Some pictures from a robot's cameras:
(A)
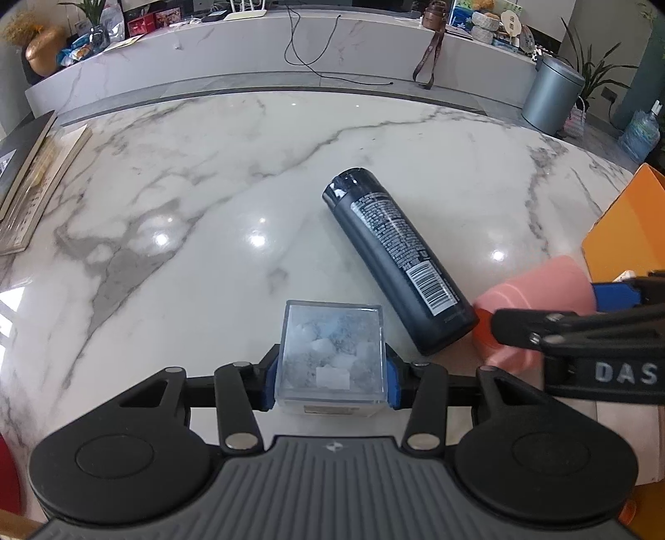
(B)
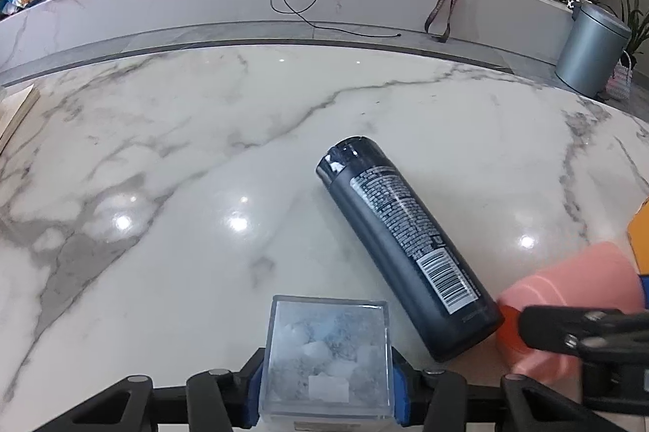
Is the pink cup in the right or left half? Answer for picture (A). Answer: right
